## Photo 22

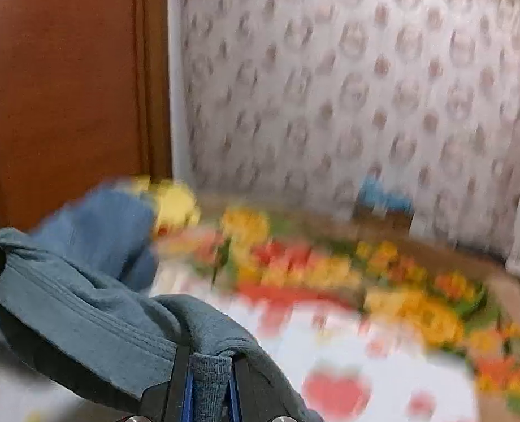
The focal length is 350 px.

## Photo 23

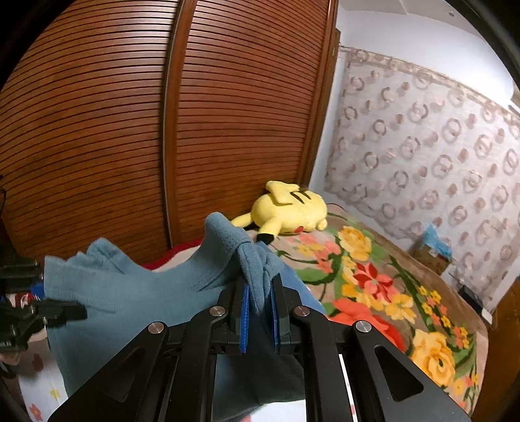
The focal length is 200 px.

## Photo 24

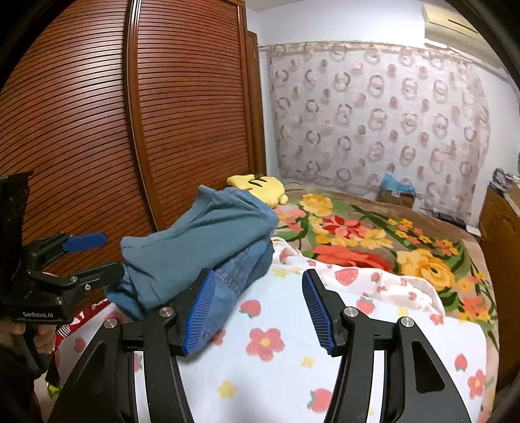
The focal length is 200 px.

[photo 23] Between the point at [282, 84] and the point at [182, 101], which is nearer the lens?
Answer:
point at [182, 101]
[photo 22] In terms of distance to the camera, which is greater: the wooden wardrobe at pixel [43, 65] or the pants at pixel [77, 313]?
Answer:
wooden wardrobe
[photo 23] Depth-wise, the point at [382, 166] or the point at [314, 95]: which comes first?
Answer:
point at [314, 95]
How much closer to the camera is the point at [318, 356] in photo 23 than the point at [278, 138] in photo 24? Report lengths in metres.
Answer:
1.989
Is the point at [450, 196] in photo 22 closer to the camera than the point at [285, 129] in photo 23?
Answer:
no
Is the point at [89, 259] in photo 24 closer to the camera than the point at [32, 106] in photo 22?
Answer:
yes
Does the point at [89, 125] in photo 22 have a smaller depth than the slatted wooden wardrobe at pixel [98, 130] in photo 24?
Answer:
no
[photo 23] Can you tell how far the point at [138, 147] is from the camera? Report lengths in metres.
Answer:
0.582
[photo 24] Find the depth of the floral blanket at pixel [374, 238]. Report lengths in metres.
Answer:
0.830
